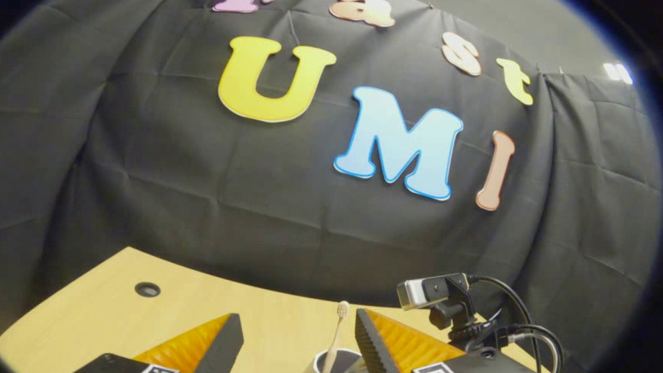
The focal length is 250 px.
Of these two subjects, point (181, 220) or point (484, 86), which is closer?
point (181, 220)

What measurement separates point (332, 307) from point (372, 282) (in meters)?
0.255

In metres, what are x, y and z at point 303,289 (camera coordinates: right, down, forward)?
(-0.090, 0.400, 0.763)

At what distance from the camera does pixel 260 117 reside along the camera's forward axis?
27.97 inches

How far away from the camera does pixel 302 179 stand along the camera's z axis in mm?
743

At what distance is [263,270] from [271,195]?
285mm

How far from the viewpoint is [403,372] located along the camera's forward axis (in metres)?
0.066

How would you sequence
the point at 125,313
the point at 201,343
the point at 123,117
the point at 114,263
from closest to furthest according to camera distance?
the point at 201,343
the point at 125,313
the point at 114,263
the point at 123,117

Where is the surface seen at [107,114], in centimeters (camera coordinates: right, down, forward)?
(-82.6, -34.5, 59.2)

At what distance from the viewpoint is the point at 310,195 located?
2.462ft

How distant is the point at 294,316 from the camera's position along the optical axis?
49.7 centimetres

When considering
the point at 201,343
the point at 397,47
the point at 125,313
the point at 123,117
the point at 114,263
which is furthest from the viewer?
the point at 397,47

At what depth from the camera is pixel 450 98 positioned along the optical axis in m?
0.823

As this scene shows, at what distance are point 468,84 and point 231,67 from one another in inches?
36.04

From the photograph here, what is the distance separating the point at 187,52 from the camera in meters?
0.639

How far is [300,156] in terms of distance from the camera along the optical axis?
0.738 meters

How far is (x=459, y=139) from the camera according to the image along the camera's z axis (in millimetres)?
827

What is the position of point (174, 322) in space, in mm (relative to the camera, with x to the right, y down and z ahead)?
(-286, 285, 315)

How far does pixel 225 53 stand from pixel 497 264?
1.501 metres

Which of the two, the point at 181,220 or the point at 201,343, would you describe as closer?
the point at 201,343

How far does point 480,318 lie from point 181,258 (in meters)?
1.188

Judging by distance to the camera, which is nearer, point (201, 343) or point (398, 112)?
point (201, 343)

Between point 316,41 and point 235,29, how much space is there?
30.3cm
